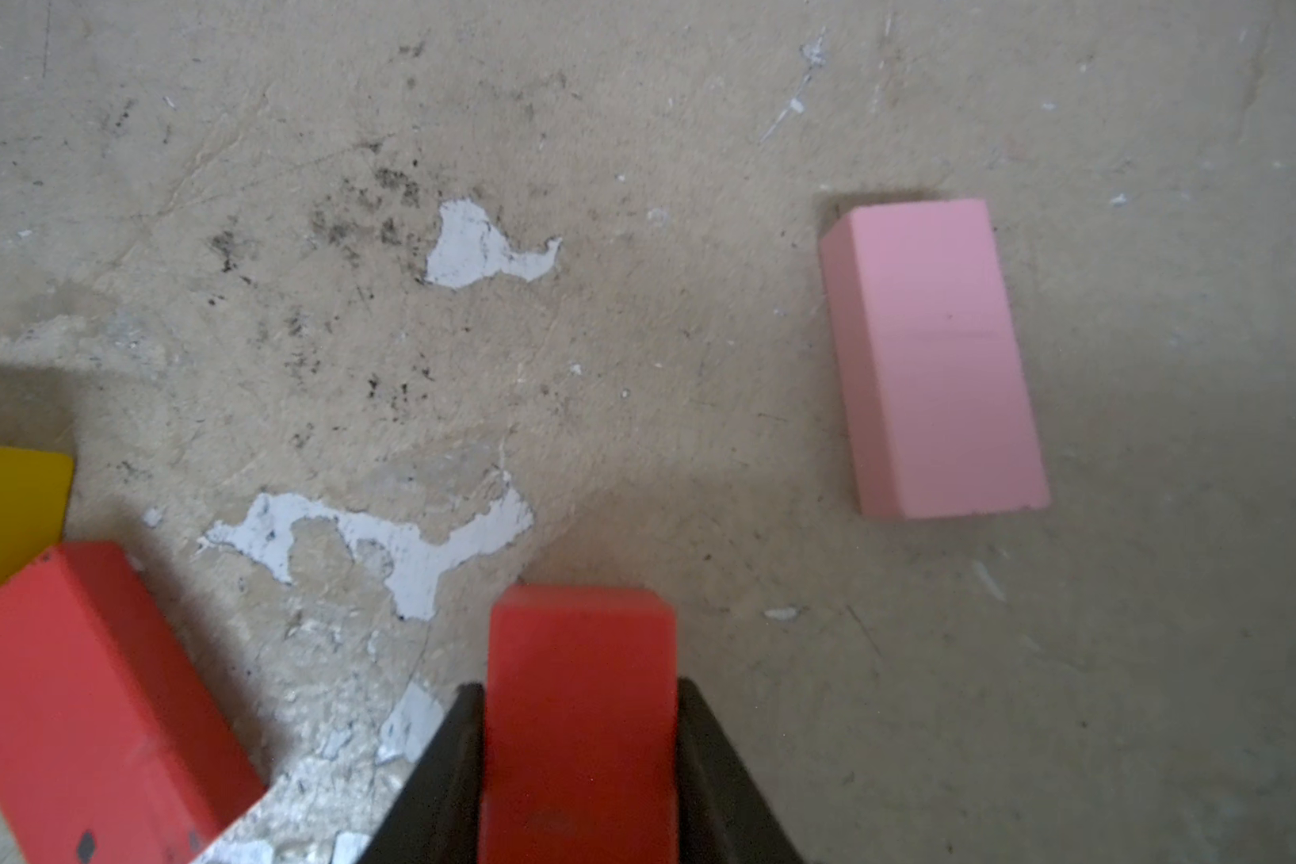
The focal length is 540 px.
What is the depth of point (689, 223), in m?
0.127
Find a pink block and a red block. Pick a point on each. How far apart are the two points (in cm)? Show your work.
Pink block: at (927, 348), depth ~ 10.7 cm
Red block: at (112, 764), depth ~ 9.4 cm
Difference in the image plane ~ 16.7 cm
Depth difference = 10.7 - 9.4 = 1.3 cm
Straight-line distance = sqrt(difference in the image plane**2 + depth difference**2) = sqrt(16.7**2 + 1.3**2) = 16.8 cm
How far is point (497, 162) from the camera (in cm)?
13.1
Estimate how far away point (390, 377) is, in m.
0.121
